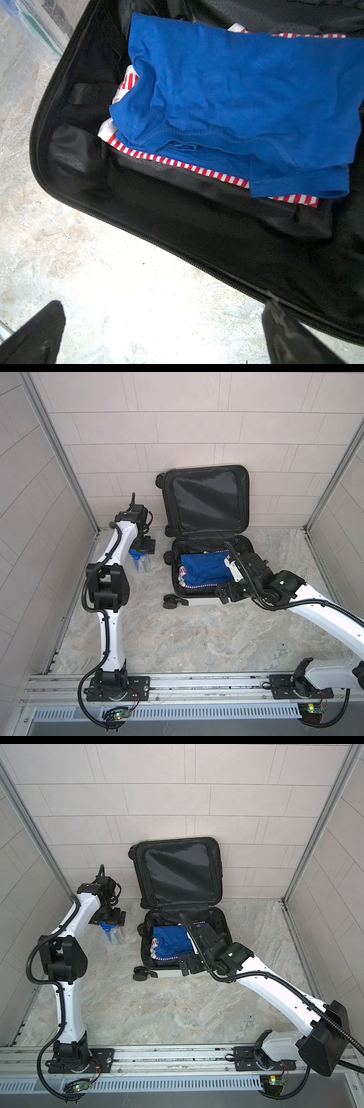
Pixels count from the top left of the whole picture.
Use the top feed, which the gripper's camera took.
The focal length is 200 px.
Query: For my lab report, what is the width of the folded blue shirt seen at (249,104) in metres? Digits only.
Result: 0.170
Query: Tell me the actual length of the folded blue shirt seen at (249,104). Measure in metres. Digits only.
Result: 0.261
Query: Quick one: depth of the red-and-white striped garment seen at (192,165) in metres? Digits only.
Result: 0.248
